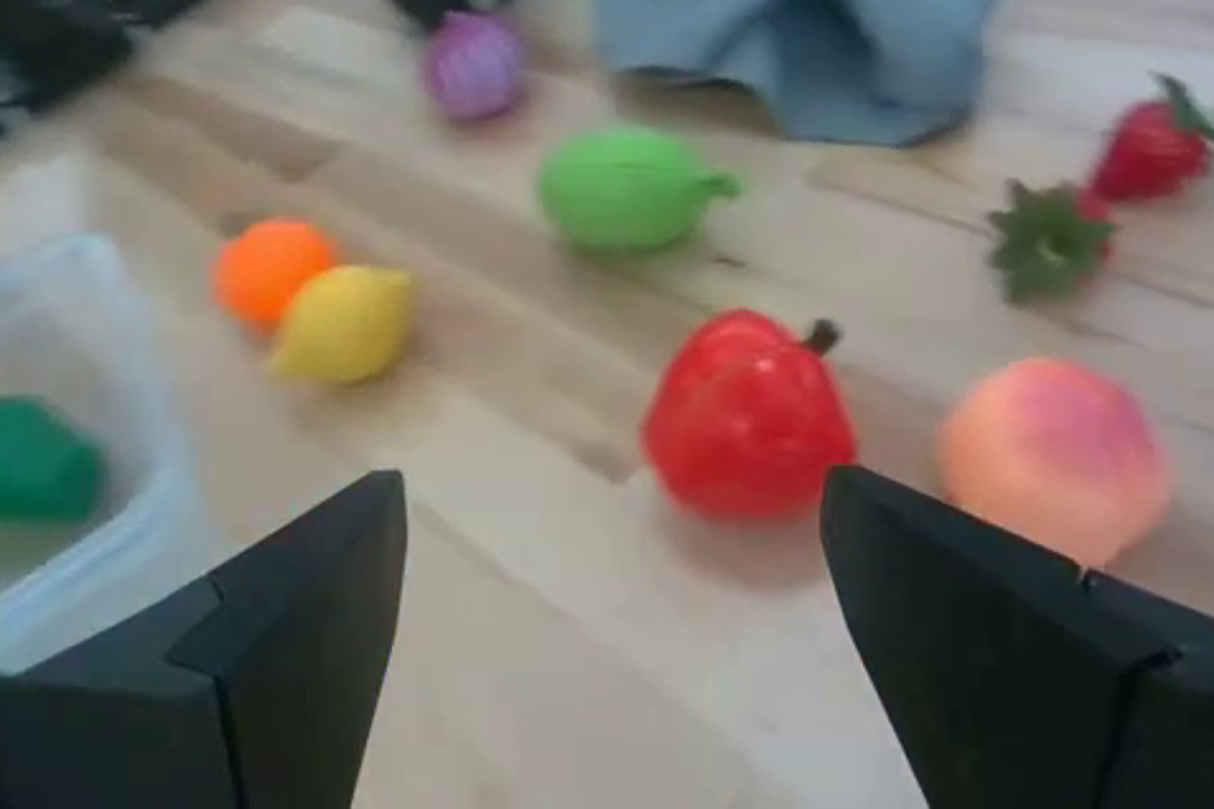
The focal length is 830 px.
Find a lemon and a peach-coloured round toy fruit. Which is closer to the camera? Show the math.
Lemon: pixel (344, 326), depth ≈ 30.7 cm
Peach-coloured round toy fruit: pixel (1052, 456), depth ≈ 19.9 cm
Comparison: 19.9 < 30.7
Answer: peach-coloured round toy fruit
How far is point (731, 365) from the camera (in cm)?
23.0
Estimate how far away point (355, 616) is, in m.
0.09
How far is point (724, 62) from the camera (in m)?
0.36
